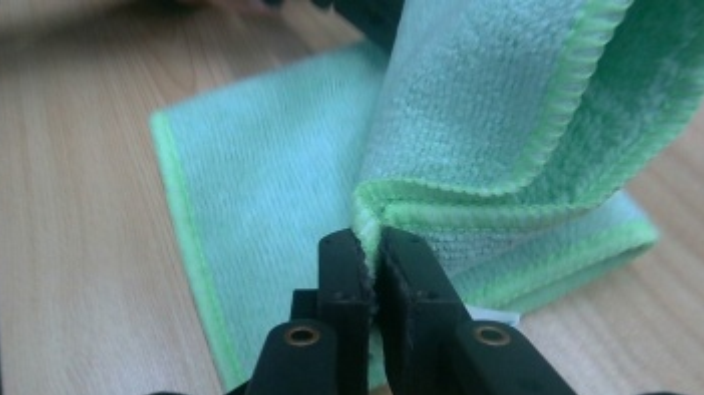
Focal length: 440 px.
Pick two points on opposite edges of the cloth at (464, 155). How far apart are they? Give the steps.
True size: about 14.7 cm
Edge pixels: (177, 230), (702, 94)
Apparent size = sqrt((702 - 177)^2 + (230 - 94)^2) = 542 px
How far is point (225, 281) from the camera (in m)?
0.142
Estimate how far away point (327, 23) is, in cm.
20.1
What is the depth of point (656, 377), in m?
0.115
